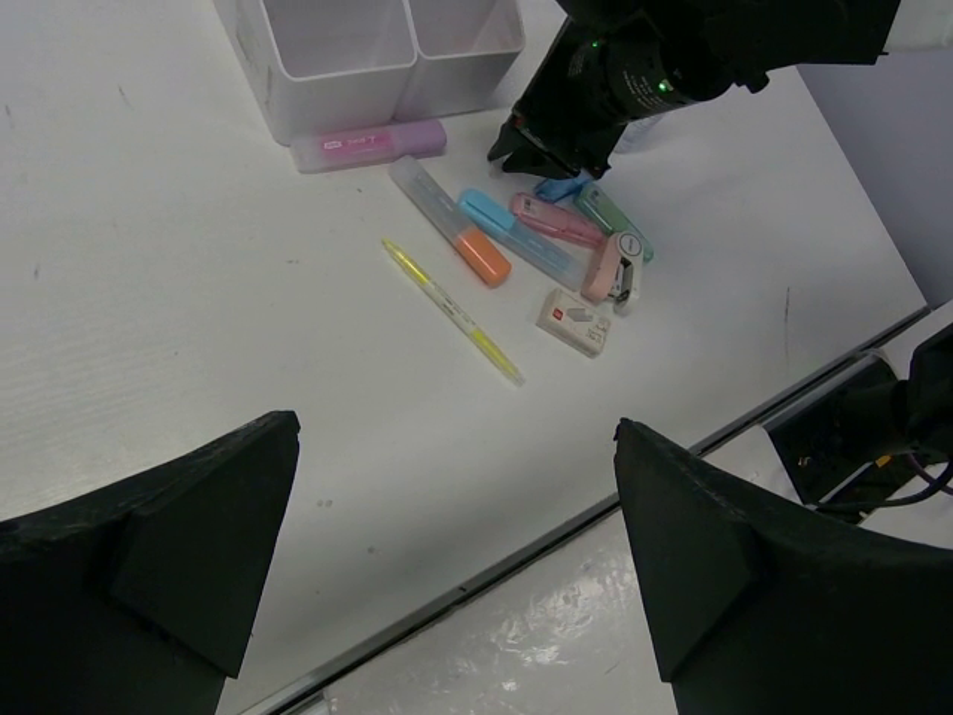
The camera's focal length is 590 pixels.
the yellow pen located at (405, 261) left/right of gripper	Left.
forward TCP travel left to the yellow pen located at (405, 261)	24 cm.
